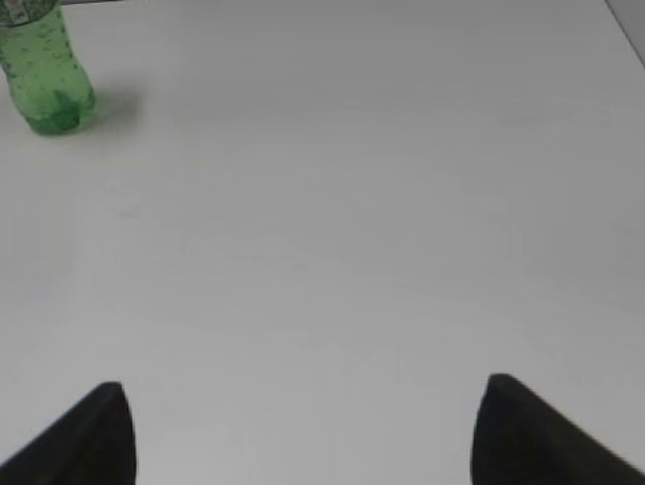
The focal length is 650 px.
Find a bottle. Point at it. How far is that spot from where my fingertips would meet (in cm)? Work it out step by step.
Where the fingertips would meet: at (307, 435), depth ≈ 12.1 cm
Bottle: at (23, 32), depth ≈ 44.9 cm
Ahead = object depth - fingertip depth = 44.9 - 12.1 = 32.8 cm
Right of the fingertips ≈ -19.5 cm
Down from the fingertips ≈ -20.4 cm
Total distance = sqrt(ahead^2 + right^2 + down^2) = sqrt(32.8^2 + (-19.5)^2 + (-20.4)^2) = 43.3 cm
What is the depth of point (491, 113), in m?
0.51
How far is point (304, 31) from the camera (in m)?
0.58
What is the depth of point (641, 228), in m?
0.43
